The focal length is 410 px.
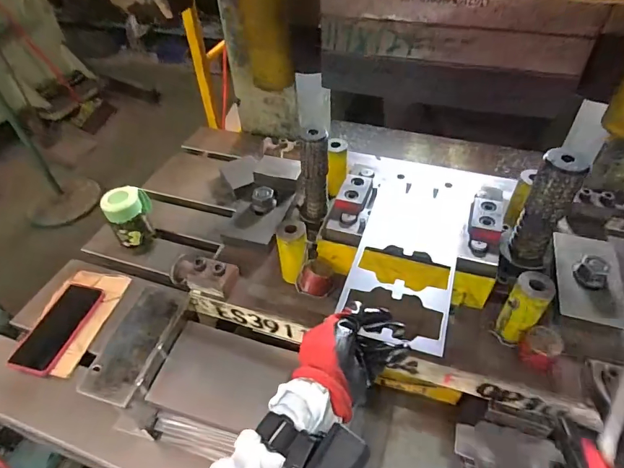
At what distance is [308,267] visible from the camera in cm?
56.8

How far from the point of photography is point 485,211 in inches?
21.74

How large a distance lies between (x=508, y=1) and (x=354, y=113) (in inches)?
77.15

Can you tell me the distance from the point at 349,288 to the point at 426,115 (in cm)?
157.1

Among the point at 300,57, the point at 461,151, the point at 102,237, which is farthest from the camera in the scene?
the point at 461,151

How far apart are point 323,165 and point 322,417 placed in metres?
0.338

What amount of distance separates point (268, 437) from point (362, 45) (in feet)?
1.135

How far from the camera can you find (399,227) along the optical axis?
55.5 centimetres

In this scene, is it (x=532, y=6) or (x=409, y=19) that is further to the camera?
(x=409, y=19)

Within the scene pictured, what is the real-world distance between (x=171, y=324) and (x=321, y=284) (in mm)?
215

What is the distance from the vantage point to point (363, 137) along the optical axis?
4.639 feet

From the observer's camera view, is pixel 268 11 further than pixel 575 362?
No

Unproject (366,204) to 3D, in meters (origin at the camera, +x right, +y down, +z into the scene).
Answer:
(0.077, -0.041, 0.584)

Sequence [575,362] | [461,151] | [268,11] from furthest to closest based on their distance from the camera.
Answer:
1. [461,151]
2. [575,362]
3. [268,11]

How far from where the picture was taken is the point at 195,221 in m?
0.918

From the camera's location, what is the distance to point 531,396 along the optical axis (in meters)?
0.487

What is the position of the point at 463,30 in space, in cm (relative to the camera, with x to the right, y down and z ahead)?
(12.2, -16.4, 33.5)

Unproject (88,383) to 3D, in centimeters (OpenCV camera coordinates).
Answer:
(-27.7, 18.5, 51.3)

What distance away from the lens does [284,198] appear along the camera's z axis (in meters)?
0.705

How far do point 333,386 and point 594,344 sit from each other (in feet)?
1.169

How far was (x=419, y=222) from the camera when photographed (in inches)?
22.08

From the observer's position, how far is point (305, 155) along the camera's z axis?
0.560 meters

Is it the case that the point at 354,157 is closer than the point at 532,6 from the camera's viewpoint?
No
